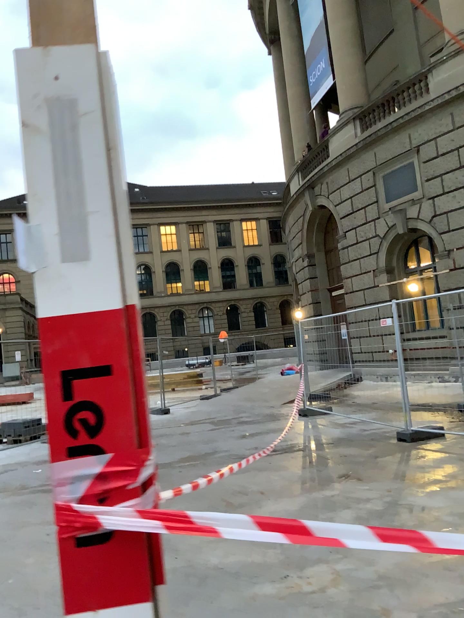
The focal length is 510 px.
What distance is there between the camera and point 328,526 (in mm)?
4051

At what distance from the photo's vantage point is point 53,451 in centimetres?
90

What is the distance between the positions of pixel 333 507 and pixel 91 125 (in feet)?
14.0

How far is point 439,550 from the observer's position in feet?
11.3

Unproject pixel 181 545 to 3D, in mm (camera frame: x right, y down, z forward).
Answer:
(-379, 1858, 3918)

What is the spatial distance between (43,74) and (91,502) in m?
0.76

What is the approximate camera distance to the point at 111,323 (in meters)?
0.90

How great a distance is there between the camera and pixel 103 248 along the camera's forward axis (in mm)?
896

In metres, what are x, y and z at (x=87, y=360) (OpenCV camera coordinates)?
(-0.25, 0.10, 0.90)

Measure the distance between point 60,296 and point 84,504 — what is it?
360 mm

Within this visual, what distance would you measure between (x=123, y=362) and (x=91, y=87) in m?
0.50

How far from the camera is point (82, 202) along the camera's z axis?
887mm

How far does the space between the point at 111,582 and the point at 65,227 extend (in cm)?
61

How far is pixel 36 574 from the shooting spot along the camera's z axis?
346 cm

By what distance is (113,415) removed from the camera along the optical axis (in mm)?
882

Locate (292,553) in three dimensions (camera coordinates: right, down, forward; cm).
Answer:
(43, 175, 359)

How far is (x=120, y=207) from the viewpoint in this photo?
933 mm
